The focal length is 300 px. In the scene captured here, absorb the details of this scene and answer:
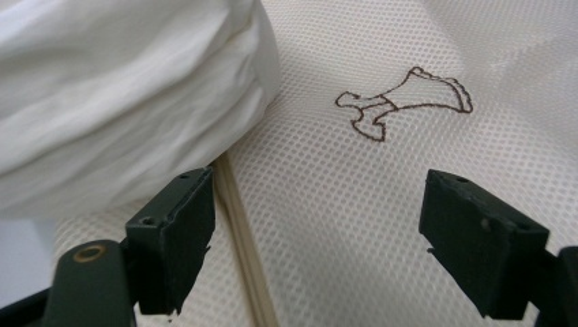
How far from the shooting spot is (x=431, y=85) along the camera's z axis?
0.613ft

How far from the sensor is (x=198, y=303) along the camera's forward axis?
127 mm

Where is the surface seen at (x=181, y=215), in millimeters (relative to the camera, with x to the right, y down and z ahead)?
(-26, 13, 71)

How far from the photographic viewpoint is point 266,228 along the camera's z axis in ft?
0.458

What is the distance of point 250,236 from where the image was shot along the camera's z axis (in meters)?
0.138

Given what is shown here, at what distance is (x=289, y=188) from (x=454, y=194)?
0.272 ft

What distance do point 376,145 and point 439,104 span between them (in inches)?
2.02

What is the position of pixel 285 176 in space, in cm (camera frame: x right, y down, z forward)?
(-0.2, 0.7, 15.4)

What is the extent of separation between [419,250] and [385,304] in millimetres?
31

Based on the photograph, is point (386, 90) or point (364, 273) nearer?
point (364, 273)

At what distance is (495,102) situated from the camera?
18.1 centimetres

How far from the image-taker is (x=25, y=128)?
0.280ft

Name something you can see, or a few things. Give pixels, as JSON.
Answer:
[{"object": "mesh bag", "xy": [355, 205]}, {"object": "white cloth", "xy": [123, 87]}]

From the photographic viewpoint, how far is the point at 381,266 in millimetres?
136

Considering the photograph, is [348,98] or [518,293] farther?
[348,98]

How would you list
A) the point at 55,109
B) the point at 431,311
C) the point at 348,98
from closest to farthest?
the point at 55,109 < the point at 431,311 < the point at 348,98

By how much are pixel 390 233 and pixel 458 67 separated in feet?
0.418

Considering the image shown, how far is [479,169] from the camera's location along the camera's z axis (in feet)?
0.528
